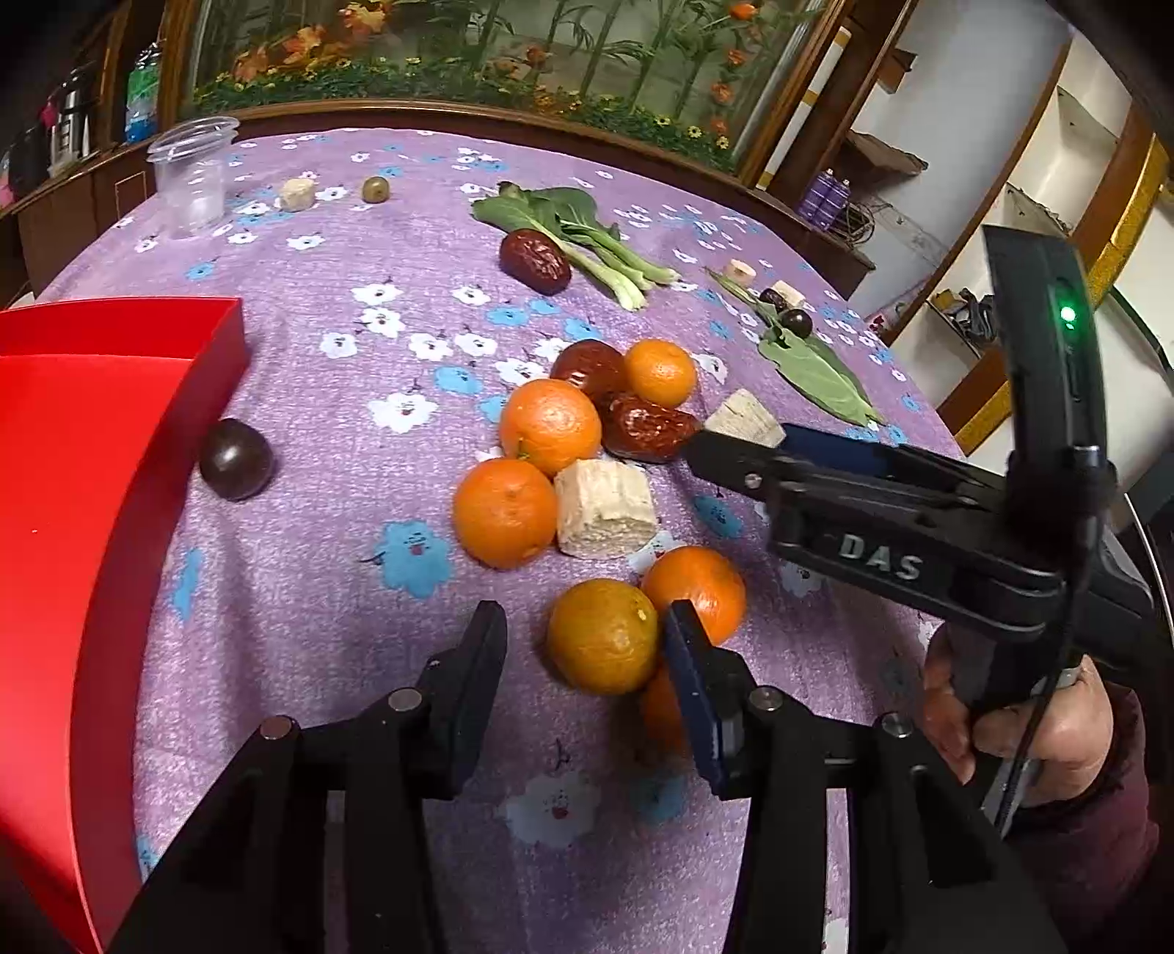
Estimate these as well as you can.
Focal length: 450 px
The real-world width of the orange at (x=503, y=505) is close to 3.1 cm.
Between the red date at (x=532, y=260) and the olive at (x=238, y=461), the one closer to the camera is the olive.
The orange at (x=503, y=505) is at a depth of 12.8 cm.
